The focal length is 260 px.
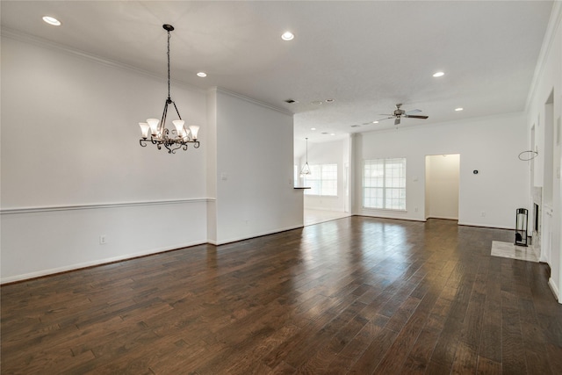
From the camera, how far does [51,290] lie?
298cm

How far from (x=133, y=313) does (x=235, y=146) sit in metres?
3.55

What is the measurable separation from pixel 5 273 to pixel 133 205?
5.20ft

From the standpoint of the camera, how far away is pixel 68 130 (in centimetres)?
353

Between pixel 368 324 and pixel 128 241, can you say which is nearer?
pixel 368 324

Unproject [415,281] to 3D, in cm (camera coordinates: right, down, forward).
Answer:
(169, 118, 322)

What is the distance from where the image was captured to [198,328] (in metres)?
2.21

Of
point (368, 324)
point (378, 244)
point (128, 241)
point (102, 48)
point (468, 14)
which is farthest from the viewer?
point (378, 244)

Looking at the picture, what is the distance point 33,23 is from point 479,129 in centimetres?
931

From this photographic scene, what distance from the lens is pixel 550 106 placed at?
12.1ft

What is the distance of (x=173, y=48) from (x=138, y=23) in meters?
0.58

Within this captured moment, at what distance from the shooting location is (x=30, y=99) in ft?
10.7

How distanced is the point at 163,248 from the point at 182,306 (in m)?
2.25

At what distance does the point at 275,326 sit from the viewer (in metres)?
2.24

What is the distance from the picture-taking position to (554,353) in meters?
1.89

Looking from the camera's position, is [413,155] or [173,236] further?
[413,155]

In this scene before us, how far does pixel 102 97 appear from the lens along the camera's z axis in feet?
12.5

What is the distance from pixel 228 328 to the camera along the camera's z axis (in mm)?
2223

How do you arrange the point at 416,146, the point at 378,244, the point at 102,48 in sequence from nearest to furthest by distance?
1. the point at 102,48
2. the point at 378,244
3. the point at 416,146

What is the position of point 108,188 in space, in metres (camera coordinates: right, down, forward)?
(-2.61, 0.01, 3.90)

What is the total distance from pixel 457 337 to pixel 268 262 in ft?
8.27

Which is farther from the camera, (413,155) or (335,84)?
(413,155)

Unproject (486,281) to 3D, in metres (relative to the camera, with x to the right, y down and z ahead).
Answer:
(2.57, 1.18, 3.23)
